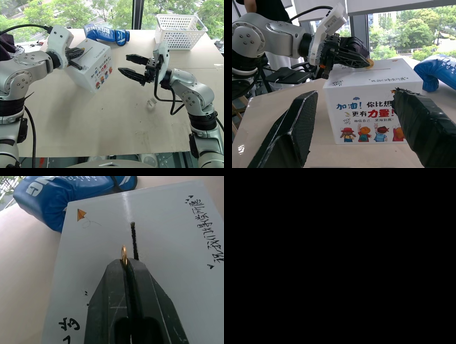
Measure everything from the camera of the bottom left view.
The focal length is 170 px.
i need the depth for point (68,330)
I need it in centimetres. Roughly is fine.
10
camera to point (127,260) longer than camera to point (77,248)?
no
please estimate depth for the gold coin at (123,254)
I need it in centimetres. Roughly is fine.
12
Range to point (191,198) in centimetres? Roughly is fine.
14
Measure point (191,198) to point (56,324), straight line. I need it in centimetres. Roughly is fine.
14
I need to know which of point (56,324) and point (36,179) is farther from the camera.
point (36,179)
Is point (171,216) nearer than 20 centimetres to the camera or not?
yes
